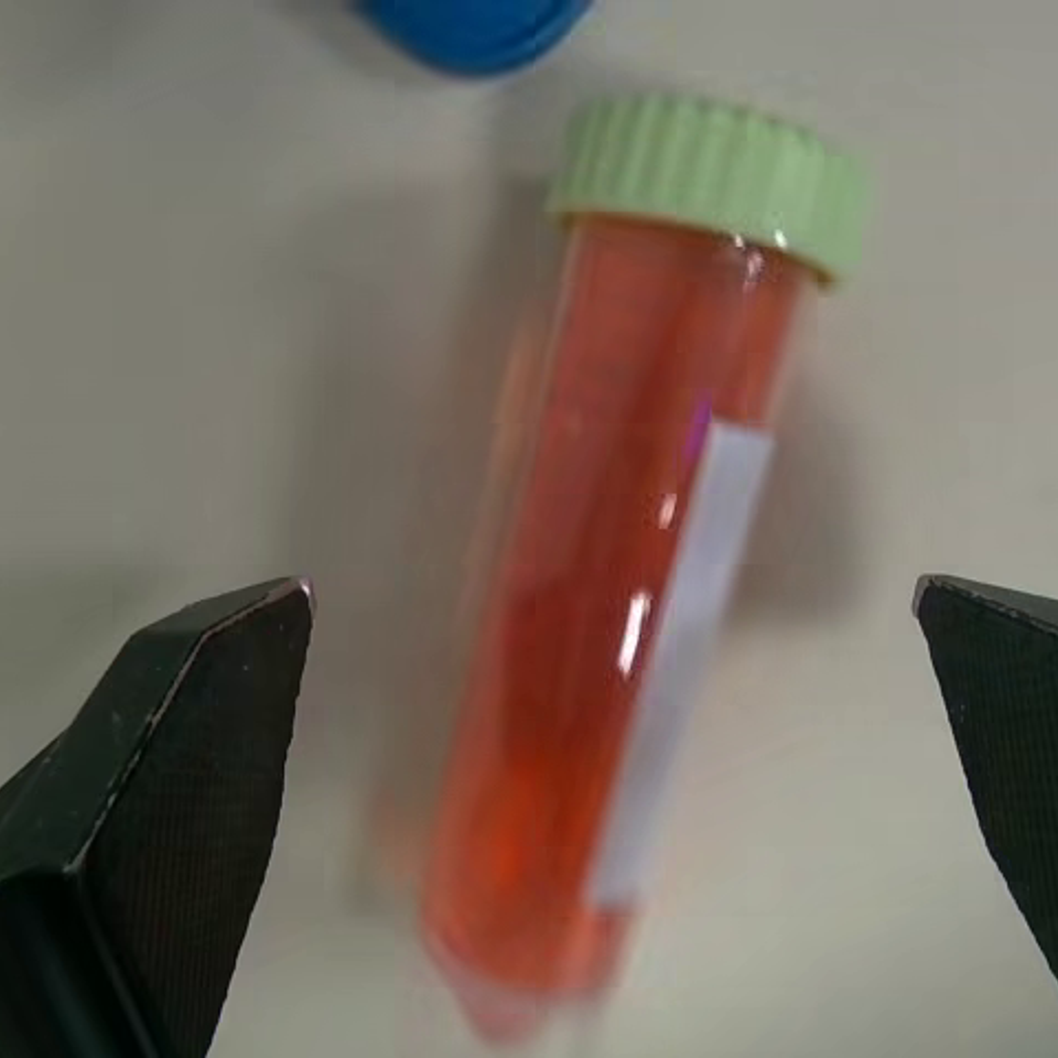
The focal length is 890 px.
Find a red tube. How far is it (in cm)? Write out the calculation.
Position in the image: (613, 640)
Endpoints: (550, 1003), (729, 101)
Size in pixels = sqrt((729 - 550)**2 + (1003 - 101)**2) = 920 px
Actual size ~ 11.0 cm
Depth = focal length * actual size / size in pixels = 890 * 11.0 / 920 = 10.6 cm
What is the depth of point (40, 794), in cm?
6.1
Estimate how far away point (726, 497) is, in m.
0.102
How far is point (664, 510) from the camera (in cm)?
10.0
